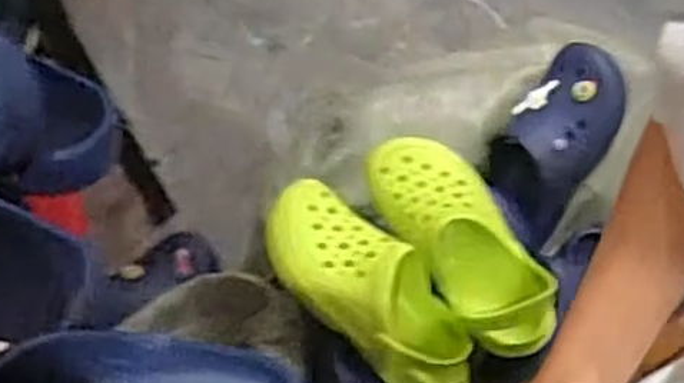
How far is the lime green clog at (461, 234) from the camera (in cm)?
100.6
